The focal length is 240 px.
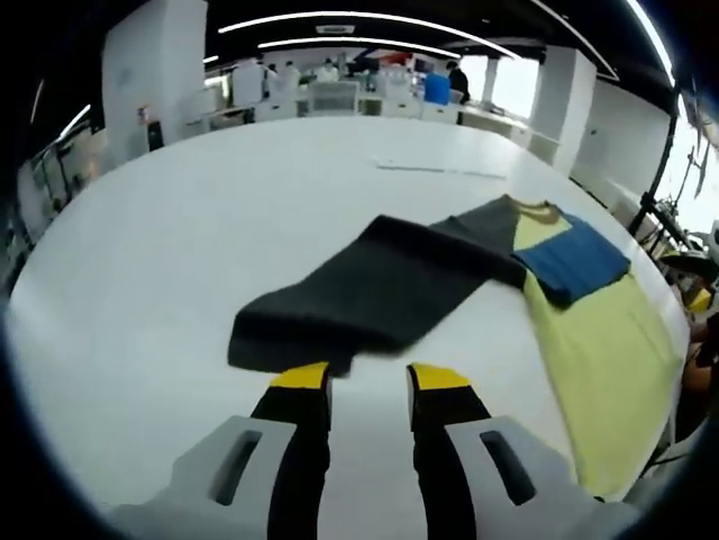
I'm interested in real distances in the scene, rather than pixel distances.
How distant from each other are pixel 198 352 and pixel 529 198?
535mm

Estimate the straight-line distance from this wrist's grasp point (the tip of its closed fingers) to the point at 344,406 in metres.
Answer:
0.04

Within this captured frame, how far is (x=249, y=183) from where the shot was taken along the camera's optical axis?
33.1 centimetres

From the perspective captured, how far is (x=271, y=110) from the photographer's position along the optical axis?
1674 millimetres

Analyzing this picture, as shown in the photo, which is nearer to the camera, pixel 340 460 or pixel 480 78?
pixel 340 460

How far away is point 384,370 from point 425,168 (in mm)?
370

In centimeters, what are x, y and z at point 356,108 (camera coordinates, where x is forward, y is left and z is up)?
(180.9, 11.1, 139.3)

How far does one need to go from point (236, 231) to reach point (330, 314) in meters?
0.17

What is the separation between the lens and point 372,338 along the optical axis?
15.3 cm

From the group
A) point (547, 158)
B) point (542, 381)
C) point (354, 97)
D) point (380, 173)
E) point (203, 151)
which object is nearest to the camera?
point (542, 381)

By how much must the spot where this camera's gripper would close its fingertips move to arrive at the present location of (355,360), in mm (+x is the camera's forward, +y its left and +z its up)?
(26, 6, -13)

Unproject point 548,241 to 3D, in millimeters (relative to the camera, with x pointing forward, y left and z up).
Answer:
(264, -251, 33)

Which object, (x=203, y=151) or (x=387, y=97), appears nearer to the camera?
(x=203, y=151)

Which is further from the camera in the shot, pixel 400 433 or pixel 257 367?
pixel 257 367

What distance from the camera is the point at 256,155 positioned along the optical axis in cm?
43.6

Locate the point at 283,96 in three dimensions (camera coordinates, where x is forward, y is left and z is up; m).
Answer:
(1.675, 0.776, 1.529)

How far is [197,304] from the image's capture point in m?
0.17

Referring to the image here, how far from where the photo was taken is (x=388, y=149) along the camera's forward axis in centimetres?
47.6

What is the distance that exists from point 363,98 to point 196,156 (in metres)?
1.87

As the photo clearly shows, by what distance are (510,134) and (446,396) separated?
10.509 ft

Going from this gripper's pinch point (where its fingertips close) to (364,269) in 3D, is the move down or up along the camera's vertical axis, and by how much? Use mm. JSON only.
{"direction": "up", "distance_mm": 46}

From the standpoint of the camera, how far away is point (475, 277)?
21.0cm

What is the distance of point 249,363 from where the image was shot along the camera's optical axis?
139 millimetres

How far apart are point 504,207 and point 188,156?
786mm

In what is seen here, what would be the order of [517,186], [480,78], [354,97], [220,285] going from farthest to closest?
1. [480,78]
2. [354,97]
3. [517,186]
4. [220,285]

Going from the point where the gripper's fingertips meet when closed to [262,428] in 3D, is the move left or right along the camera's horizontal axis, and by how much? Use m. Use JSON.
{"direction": "left", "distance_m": 0.031}

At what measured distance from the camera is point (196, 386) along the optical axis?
11.9 centimetres
